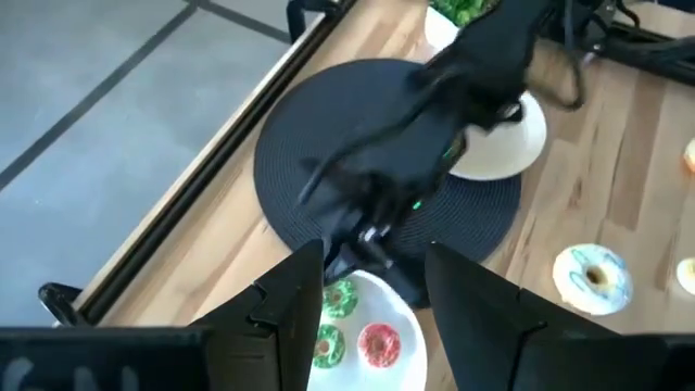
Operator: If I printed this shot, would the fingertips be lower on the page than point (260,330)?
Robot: no
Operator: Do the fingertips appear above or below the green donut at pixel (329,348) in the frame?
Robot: above
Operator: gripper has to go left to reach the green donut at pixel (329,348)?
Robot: yes
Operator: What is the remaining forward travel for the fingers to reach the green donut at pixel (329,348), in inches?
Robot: 8.1in
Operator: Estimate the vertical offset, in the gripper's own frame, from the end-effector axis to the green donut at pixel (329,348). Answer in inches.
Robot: 9.0in down
